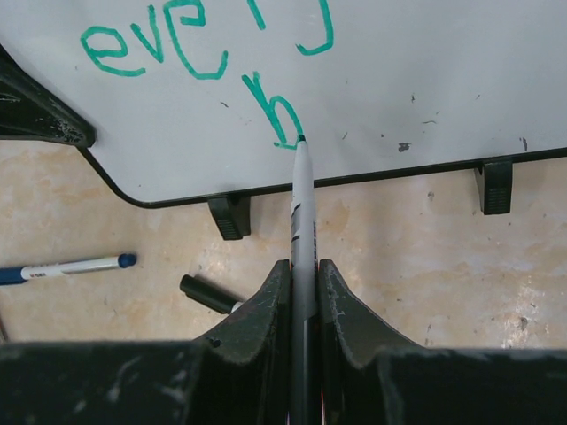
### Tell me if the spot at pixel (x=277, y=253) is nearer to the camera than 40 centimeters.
yes

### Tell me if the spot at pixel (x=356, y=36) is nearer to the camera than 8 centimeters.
no

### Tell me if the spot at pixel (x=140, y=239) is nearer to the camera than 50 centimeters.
yes

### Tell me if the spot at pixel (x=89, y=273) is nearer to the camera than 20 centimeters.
no

